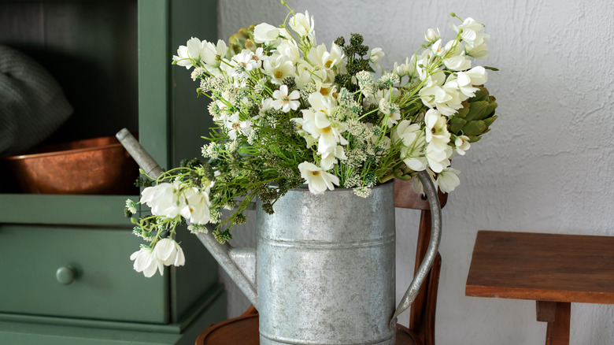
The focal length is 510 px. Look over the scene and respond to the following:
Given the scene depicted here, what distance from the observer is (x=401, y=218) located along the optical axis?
1.29 metres

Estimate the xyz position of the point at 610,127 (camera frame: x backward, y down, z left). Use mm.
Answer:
(-1162, -103, -687)

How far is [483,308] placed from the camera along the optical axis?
127cm

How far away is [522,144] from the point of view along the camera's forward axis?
47.8 inches

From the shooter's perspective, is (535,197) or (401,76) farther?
(535,197)

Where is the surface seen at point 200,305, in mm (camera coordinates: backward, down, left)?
(-1212, 313, 252)

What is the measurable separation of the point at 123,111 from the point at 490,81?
0.95 metres

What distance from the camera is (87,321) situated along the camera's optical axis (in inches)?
42.5

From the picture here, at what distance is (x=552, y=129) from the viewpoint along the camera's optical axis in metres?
1.19

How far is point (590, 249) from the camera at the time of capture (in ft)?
3.15

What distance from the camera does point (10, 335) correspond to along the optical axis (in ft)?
3.52

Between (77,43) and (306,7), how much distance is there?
0.64 m

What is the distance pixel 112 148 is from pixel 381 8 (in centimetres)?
71

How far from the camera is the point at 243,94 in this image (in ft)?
2.07

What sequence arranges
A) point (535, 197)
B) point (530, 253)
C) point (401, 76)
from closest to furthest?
point (401, 76), point (530, 253), point (535, 197)

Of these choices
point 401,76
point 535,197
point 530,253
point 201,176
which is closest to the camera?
point 201,176

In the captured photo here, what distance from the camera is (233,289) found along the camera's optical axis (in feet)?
4.63

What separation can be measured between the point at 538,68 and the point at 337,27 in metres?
0.48

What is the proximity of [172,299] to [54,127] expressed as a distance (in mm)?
498

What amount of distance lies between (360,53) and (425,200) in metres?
0.46

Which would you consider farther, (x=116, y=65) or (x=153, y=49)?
(x=116, y=65)

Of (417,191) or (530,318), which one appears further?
(530,318)

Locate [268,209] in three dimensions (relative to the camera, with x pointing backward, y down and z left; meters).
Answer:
(-0.64, 0.05, 0.05)
